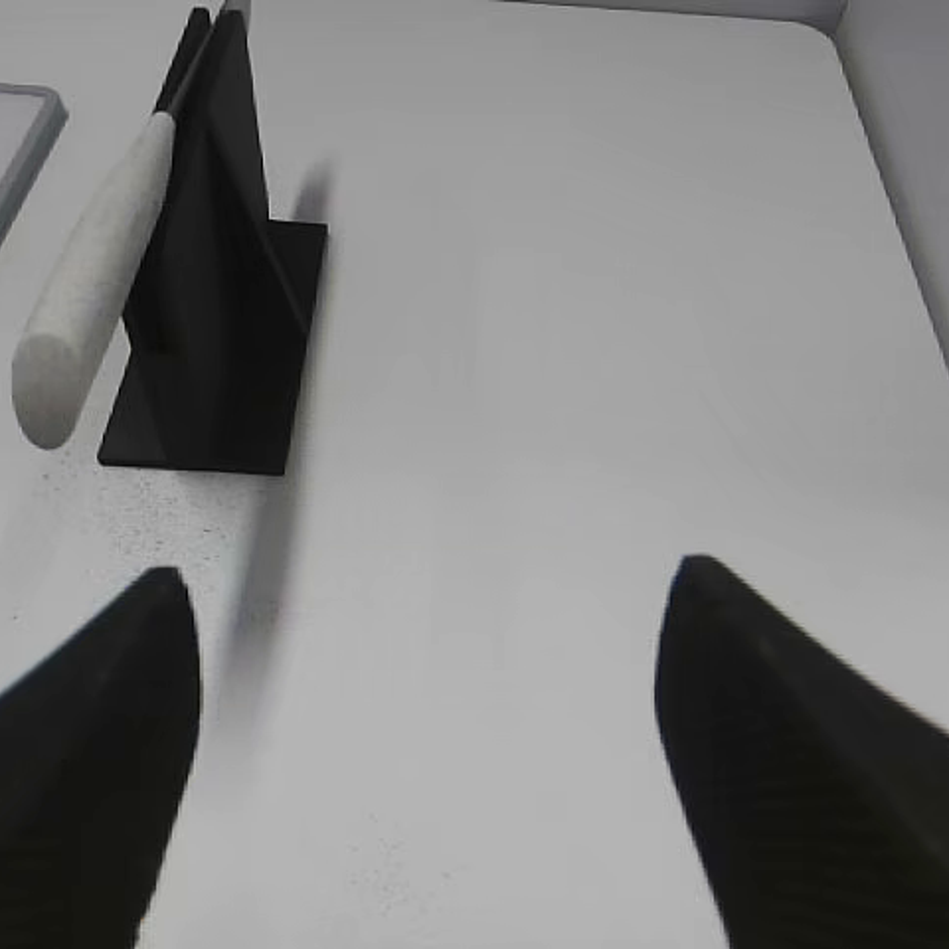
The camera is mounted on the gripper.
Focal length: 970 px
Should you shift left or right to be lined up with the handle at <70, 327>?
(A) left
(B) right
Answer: A
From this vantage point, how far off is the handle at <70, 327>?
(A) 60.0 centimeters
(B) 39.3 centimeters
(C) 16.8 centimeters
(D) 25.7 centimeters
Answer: D
